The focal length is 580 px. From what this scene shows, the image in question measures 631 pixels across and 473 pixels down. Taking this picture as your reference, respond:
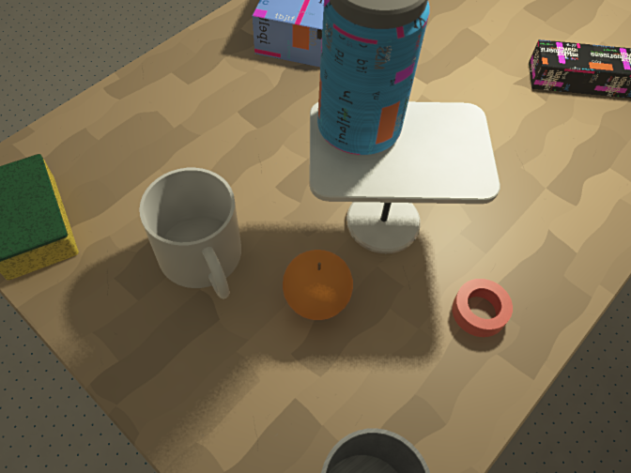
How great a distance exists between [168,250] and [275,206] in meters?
0.148

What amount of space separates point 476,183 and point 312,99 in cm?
28.1

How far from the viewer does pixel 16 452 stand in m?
1.101

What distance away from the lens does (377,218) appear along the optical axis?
24.03 inches

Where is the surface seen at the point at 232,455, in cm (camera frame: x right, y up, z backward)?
(-7.0, -18.4, -48.9)

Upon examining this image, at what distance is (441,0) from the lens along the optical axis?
2.670 ft

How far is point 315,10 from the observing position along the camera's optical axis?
2.306 ft

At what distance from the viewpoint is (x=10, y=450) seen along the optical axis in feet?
3.620

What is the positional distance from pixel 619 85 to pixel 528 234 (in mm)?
248

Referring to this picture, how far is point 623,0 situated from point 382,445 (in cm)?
72.7

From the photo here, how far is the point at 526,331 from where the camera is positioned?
0.558 meters

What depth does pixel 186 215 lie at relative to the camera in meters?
0.601

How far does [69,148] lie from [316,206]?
28.8cm

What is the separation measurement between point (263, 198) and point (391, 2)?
0.288 meters

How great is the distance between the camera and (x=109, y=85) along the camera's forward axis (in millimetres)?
708

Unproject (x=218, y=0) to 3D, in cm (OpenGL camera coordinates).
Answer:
(-30.3, 73.5, -181.6)

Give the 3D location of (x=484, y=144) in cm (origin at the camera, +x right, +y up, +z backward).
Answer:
(14.9, 8.1, -51.7)

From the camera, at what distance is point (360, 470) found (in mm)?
483
